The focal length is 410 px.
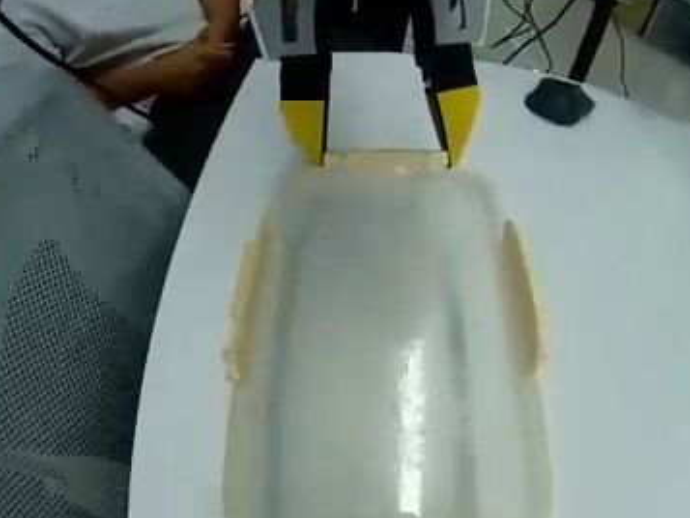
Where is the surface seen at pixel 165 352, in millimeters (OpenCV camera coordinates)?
(-116, 54, 238)

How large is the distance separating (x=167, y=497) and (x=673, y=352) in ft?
1.165

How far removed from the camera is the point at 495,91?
1.370 feet

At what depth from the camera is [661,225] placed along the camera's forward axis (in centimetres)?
30.0

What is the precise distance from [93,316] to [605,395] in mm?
339

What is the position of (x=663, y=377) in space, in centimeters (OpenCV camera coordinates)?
(22.3, 7.0, 21.2)

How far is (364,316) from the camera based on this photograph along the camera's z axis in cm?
21.1

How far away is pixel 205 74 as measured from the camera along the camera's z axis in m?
0.598

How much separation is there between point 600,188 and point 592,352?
0.587 ft

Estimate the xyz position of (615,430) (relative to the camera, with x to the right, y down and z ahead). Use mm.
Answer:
(167, 97, 193)

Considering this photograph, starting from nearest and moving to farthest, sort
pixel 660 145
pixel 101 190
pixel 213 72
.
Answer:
pixel 101 190, pixel 660 145, pixel 213 72

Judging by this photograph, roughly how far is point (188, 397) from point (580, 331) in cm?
25.4

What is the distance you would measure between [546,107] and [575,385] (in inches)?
12.14

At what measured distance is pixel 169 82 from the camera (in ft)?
1.955

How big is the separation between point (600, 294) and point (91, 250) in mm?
358

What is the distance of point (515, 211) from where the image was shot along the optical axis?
0.300 m

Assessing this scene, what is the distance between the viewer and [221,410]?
214 millimetres

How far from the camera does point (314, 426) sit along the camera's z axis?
7.02 inches

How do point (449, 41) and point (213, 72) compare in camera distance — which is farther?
point (213, 72)

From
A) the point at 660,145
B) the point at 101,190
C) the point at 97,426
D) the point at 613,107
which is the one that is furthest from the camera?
the point at 613,107

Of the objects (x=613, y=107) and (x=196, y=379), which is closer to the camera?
(x=196, y=379)

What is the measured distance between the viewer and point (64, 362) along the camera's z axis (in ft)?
0.675
